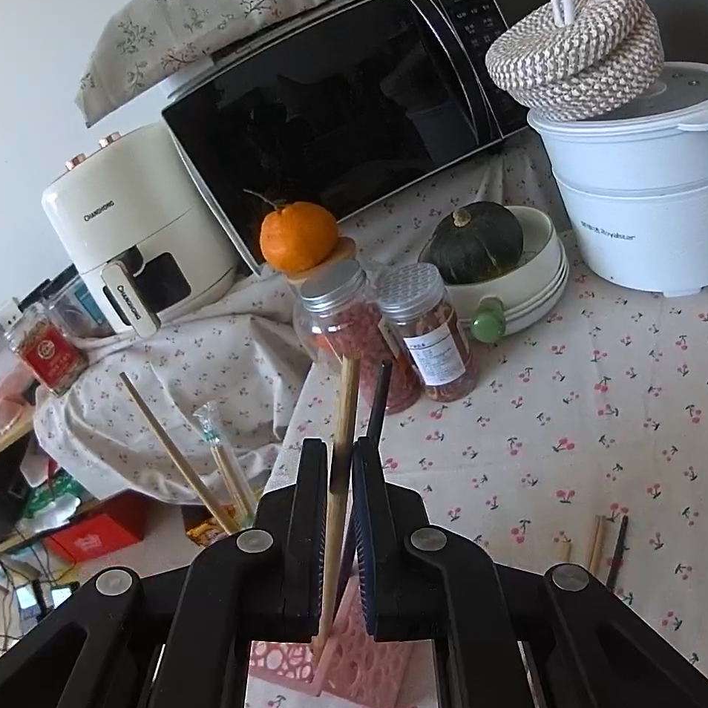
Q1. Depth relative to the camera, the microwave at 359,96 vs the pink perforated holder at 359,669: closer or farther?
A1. farther

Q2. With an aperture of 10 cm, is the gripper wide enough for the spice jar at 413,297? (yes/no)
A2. yes

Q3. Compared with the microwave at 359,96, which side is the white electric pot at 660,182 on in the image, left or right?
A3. right

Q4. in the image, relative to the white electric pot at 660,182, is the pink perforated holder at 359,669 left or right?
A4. left

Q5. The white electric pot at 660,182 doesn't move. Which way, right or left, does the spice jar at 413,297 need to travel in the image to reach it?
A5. right

